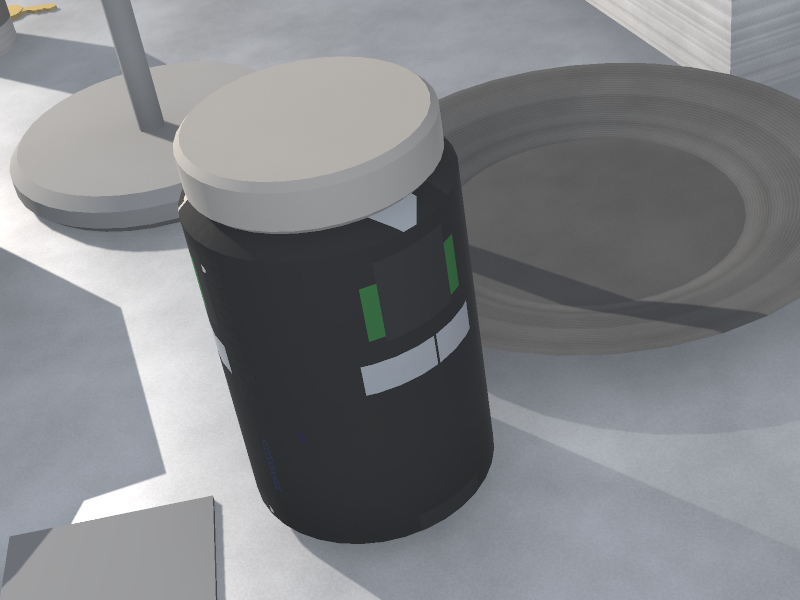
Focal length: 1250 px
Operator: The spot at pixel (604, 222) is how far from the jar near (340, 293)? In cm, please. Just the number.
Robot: 19.9
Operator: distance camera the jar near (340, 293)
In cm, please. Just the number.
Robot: 31.0
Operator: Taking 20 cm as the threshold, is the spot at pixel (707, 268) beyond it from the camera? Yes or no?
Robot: Yes
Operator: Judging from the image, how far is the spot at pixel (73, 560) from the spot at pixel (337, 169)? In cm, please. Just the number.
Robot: 16.2
